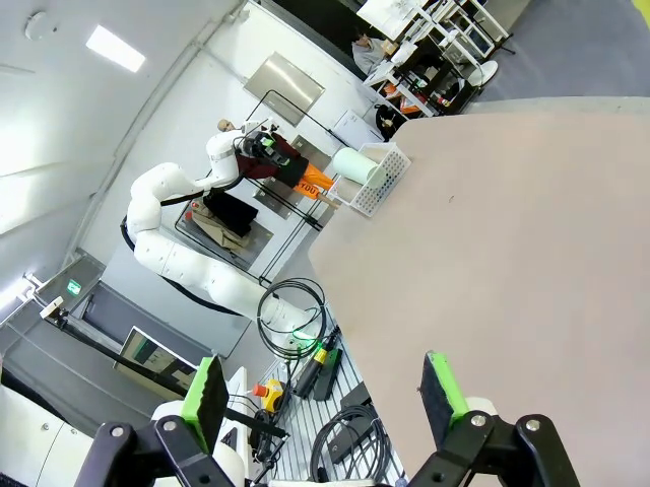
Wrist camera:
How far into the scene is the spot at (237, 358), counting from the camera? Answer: approx. 4253 mm
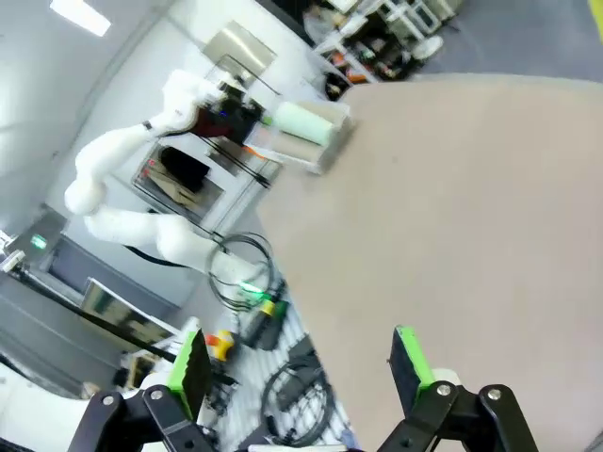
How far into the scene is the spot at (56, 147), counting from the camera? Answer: approx. 3225 mm
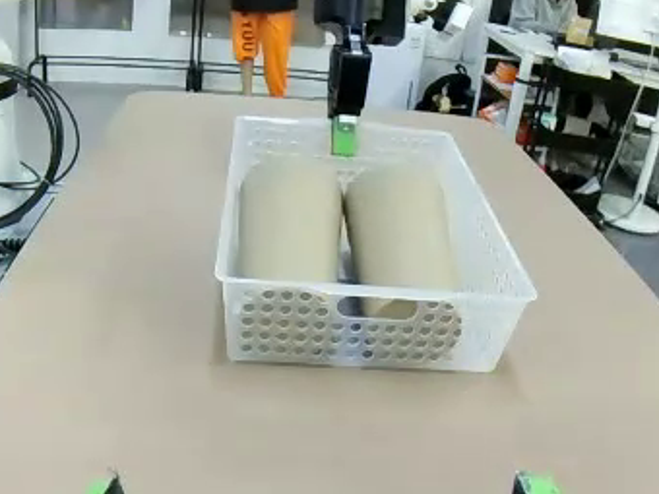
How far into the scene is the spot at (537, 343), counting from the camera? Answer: approx. 539 mm
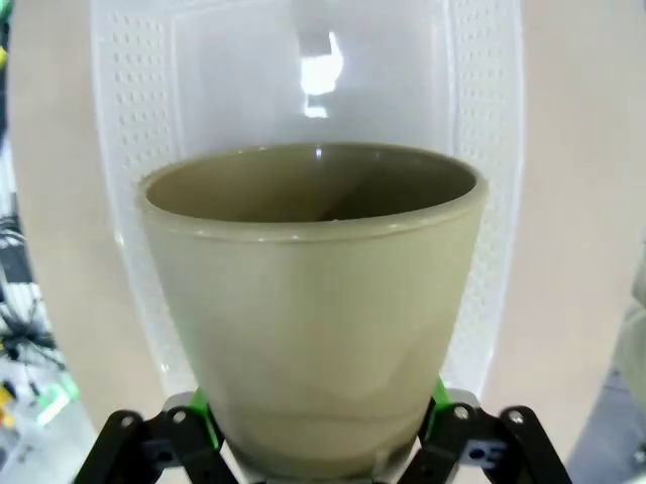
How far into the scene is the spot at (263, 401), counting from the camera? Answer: approx. 79 mm
